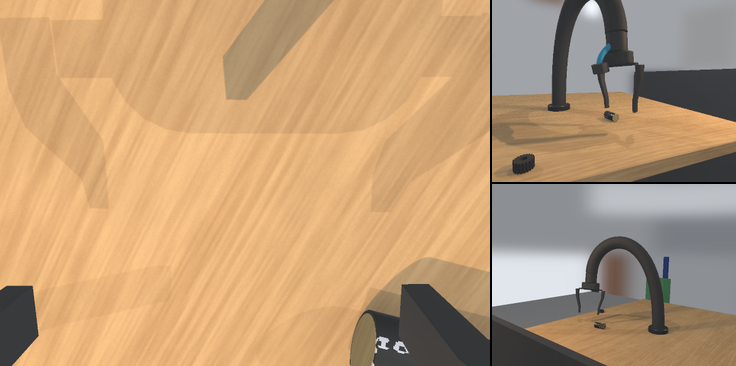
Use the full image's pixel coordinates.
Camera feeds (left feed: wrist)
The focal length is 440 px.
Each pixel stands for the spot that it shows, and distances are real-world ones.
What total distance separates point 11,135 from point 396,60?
132 mm

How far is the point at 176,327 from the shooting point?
0.554 feet

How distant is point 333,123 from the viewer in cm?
14.5

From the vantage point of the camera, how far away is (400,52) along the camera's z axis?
13.9 centimetres

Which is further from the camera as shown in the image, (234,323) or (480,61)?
(234,323)

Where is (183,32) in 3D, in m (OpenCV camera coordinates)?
(-0.020, -0.048, 0.141)

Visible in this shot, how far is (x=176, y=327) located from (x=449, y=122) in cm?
12.3

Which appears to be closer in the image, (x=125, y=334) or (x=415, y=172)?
(x=415, y=172)

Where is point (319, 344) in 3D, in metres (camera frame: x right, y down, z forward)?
(0.028, 0.062, 0.167)

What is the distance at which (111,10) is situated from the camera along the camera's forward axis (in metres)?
0.140

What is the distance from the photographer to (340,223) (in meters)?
0.154

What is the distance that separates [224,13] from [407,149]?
0.074 metres

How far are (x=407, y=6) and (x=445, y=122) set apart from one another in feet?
0.127

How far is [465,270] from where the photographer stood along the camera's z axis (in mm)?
156

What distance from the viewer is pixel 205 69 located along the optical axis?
0.143 metres

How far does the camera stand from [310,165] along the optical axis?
0.491 ft
